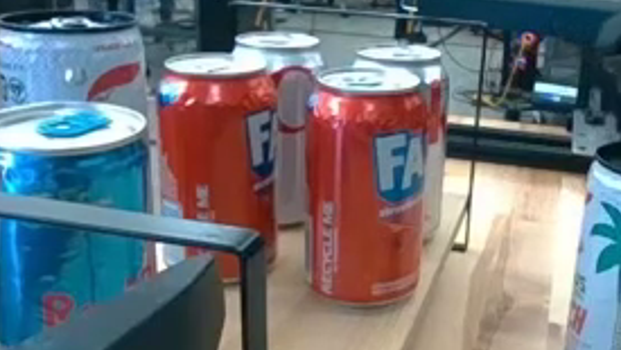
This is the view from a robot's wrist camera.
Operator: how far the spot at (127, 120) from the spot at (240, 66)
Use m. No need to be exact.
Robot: They're about 0.16 meters apart.
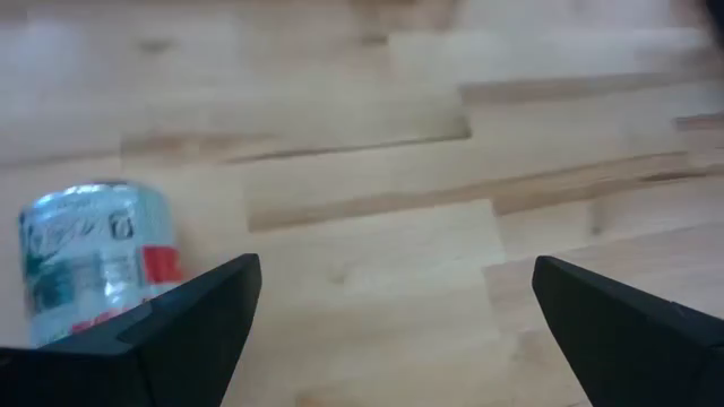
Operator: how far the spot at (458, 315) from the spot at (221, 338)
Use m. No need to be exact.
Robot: They're about 0.17 meters apart.
